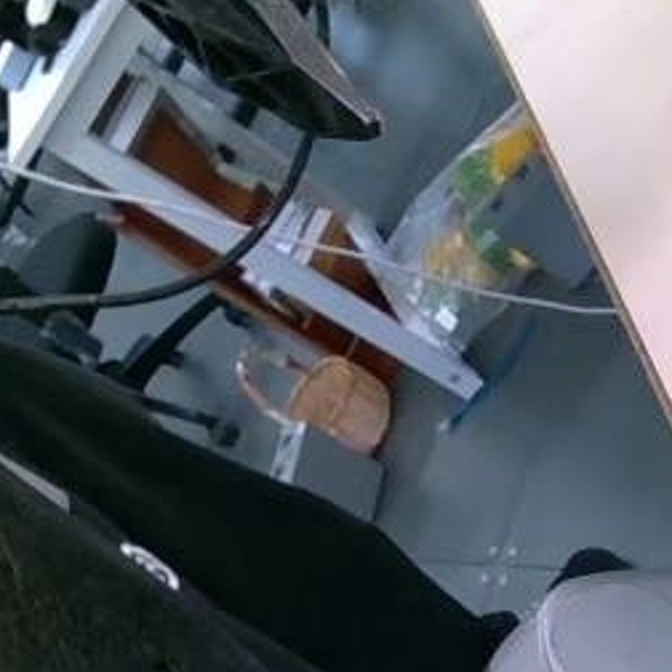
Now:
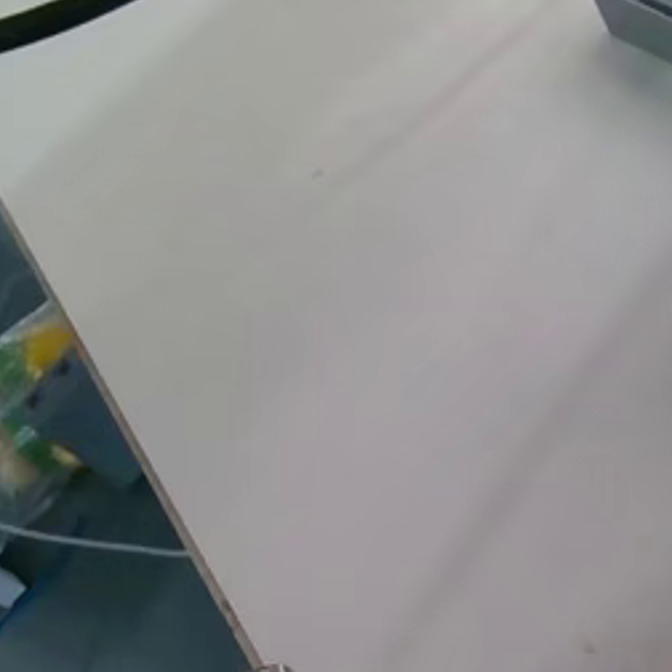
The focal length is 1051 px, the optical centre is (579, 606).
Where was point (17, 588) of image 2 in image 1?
[476, 382]
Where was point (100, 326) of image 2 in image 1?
[551, 102]
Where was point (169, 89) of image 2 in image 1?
out of view
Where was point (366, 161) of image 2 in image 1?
out of view
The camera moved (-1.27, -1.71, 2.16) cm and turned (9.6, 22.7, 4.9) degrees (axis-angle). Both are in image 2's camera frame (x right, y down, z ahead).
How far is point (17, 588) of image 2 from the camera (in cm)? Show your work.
Same point in image 1: (476, 382)
Lens distortion: too large to triangulate
Estimated depth ≈ 128.3 cm
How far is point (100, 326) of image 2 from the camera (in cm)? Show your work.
Same point in image 1: (551, 102)
Lens distortion: too large to triangulate
Estimated depth ≈ 29.1 cm
